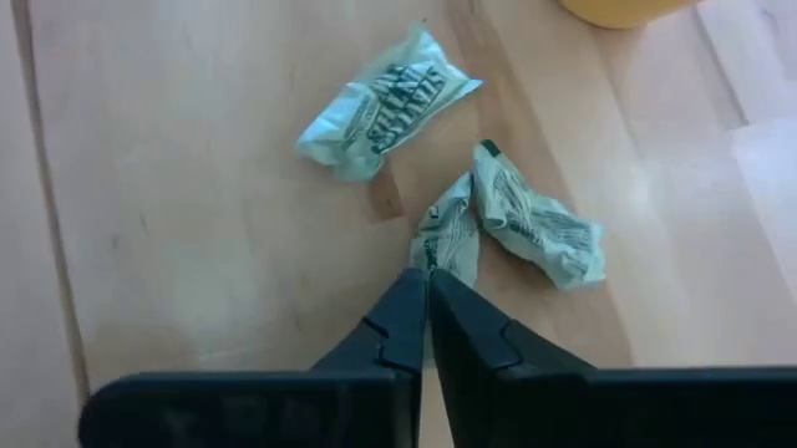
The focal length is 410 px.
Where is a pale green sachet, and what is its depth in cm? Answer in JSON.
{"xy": [552, 238], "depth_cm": 11.8}
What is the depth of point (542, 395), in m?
0.048
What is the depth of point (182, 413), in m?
0.035
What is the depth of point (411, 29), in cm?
12.9
